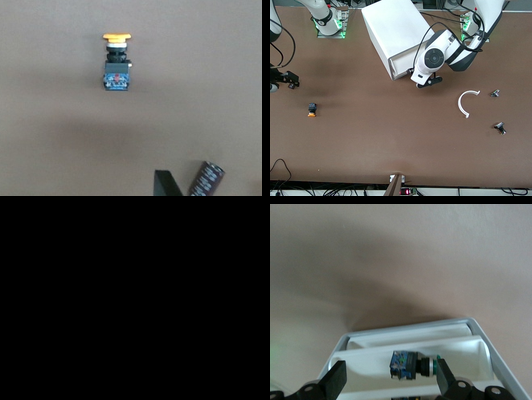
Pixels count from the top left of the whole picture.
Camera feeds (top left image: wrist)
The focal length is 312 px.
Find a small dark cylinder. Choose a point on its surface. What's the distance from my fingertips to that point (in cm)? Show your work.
Where the fingertips would meet: pixel (65, 178), depth ≈ 16.4 cm
Small dark cylinder: pixel (206, 183), depth ≈ 44.9 cm
Forward = object depth − fingertip depth = 44.9 − 16.4 = 28.5 cm
Right of the fingertips ≈ 18.5 cm
Down from the fingertips ≈ 11.3 cm
Distance = √(forward² + right² + down²) = √(28.5² + 18.5² + 11.3²) = 35.8 cm
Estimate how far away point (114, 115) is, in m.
0.467
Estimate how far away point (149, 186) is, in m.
0.478
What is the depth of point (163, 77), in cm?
45.8
